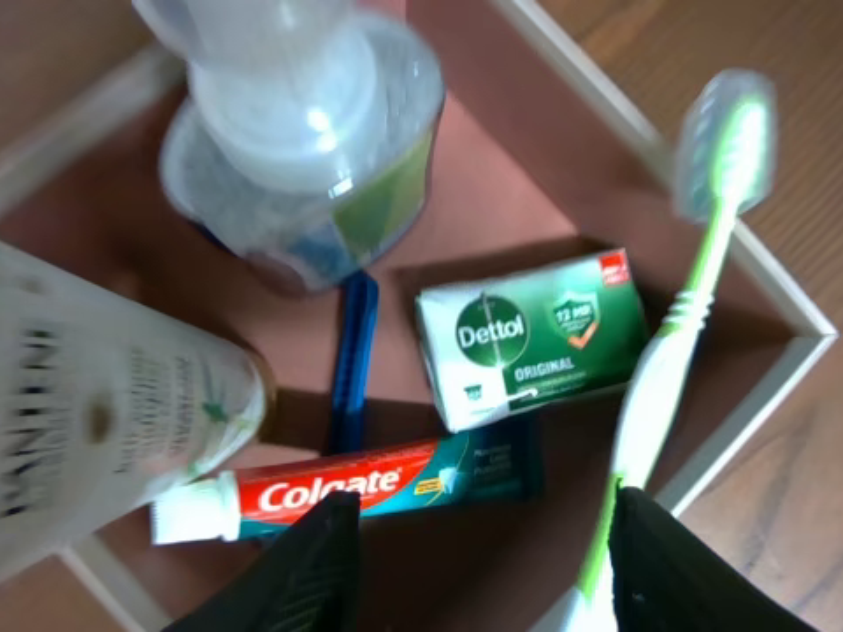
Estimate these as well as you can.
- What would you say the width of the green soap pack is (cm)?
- 5.0 cm
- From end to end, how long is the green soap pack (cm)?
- 8.8 cm
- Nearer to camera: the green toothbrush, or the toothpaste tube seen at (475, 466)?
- the green toothbrush
